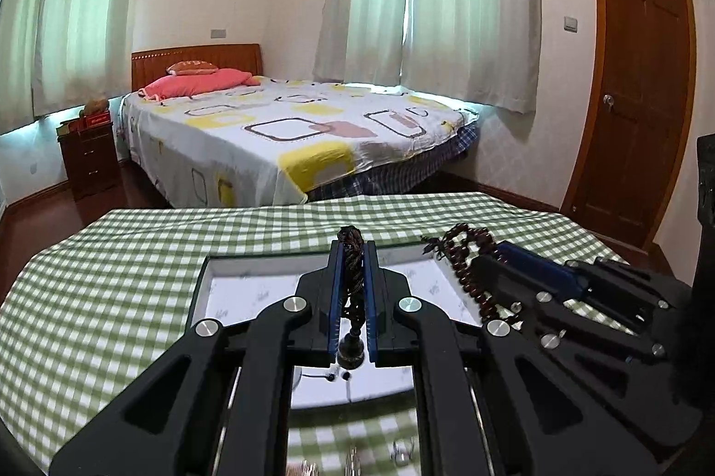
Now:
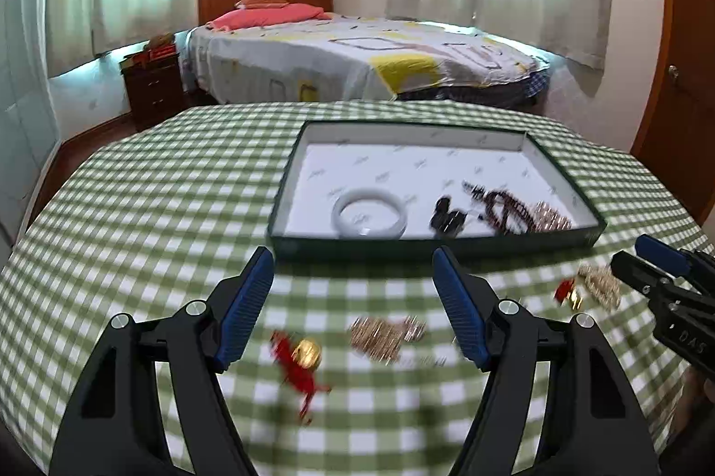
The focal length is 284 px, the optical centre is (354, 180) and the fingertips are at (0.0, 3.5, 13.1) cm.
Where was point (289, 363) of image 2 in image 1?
out of view
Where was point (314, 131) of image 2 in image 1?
[216, 266]
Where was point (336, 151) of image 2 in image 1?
[239, 284]
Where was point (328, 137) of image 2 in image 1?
[231, 271]
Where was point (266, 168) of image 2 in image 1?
[176, 307]
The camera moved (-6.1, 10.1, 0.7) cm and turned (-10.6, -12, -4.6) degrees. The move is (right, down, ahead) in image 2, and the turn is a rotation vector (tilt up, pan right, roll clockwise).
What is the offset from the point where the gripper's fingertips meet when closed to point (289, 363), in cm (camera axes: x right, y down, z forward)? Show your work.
Match in image 1: out of view, so can't triangulate
Estimated depth ≈ 14.3 cm
Right of the camera ≈ -3.9 cm
Down from the camera ≈ 11.2 cm
From the fingertips = (right, down, depth) - fingertips = (-3.9, 11.2, 14.3) - (0.0, 3.5, 13.1) = (-3.9, 7.7, 1.2) cm
Would the fingertips close on that exact spot? no
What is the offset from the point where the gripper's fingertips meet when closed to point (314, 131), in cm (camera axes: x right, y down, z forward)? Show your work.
Match in image 1: (216, 266)
Lens distortion: too large to triangulate
Estimated depth ≈ 37.5 cm
Right of the camera = (x - centre x) * depth / focal length = (314 - 354) * 37.5 / 284 = -5.3 cm
Down from the camera = (y - centre y) * depth / focal length = (131 - 180) * 37.5 / 284 = -6.5 cm
From the fingertips = (right, down, depth) - fingertips = (-5.3, -6.5, 37.5) - (0.0, 3.5, 13.1) = (-5.3, -10.0, 24.4) cm
Would the fingertips close on that exact spot? no
